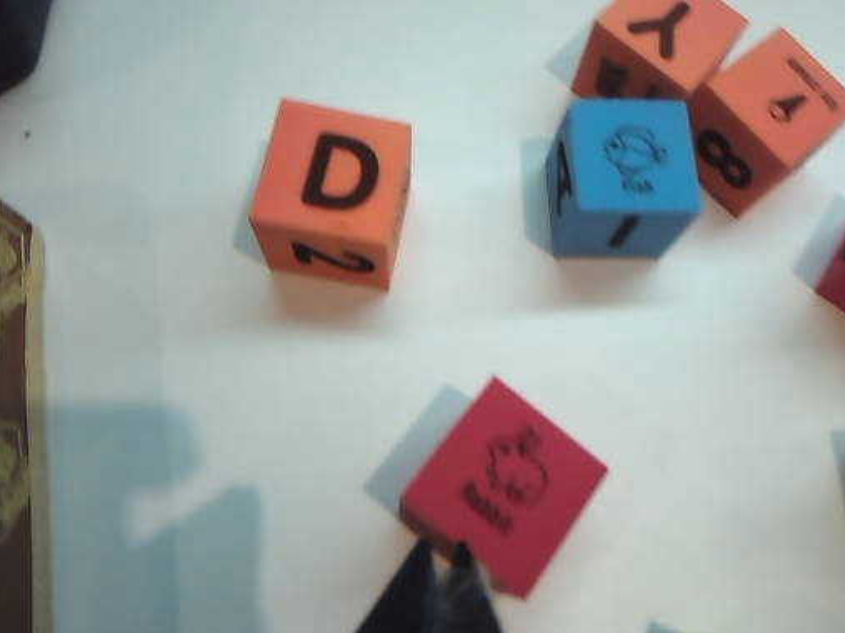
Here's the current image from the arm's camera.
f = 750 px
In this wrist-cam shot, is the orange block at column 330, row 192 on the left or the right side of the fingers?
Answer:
left
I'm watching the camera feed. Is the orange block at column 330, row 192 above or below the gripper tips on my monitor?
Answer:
above
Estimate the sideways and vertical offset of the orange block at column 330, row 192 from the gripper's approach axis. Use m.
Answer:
left: 0.060 metres, then down: 0.030 metres
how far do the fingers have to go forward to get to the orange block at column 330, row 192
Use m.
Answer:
~0.190 metres
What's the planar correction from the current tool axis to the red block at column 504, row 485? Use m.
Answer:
right: 0.005 metres, then down: 0.104 metres
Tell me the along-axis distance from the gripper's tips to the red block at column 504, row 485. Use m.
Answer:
~0.118 metres
